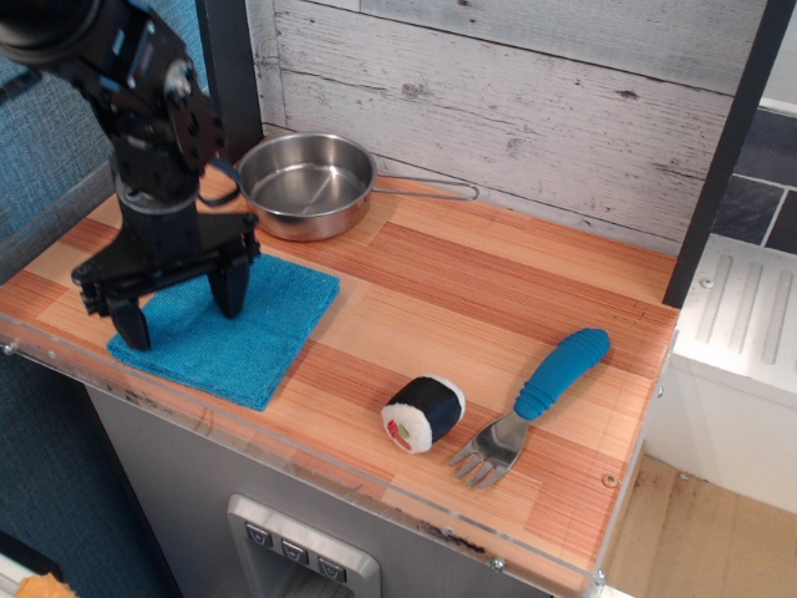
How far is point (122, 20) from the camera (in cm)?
28.6
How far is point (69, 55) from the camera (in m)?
0.264
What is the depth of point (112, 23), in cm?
27.8
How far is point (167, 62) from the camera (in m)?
0.309
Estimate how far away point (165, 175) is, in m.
0.352
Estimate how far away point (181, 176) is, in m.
0.365
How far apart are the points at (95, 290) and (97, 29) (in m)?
0.167
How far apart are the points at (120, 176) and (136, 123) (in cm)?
3.1
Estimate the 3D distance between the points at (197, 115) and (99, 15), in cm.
7.7
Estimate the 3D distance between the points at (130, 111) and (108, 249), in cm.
8.3
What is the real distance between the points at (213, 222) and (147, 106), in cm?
11.9
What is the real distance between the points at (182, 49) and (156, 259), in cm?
11.9
